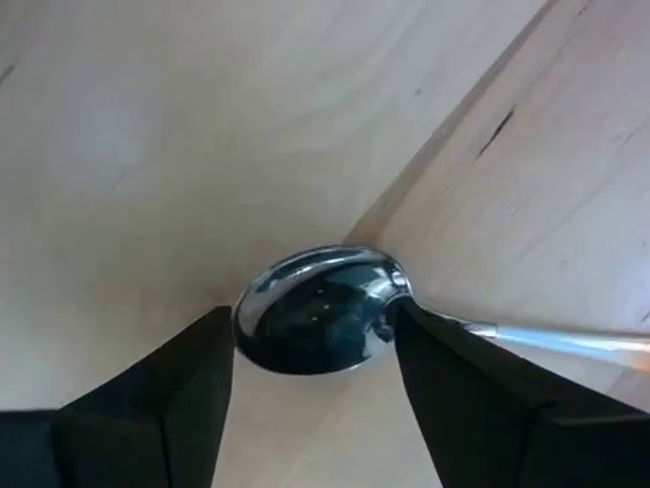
<question>the depth at the spoon? Roughly is fine.</question>
<answer>103 millimeters</answer>
